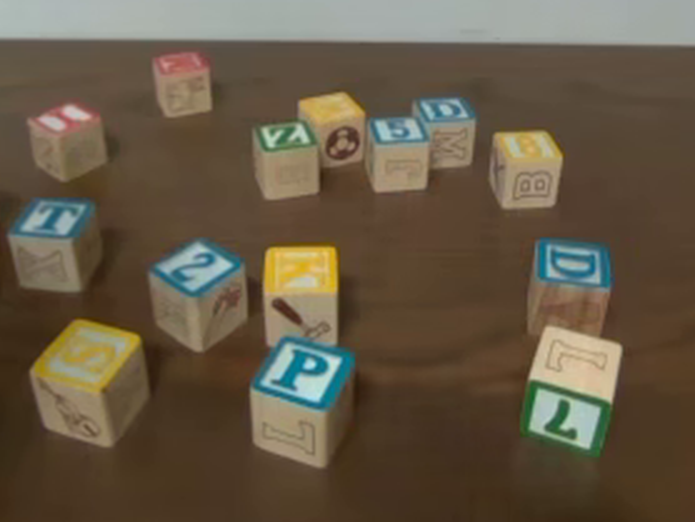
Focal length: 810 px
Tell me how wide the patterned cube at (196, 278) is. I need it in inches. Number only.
1.7

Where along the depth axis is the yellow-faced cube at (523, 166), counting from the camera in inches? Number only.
16.8

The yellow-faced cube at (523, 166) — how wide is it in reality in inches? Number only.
1.4

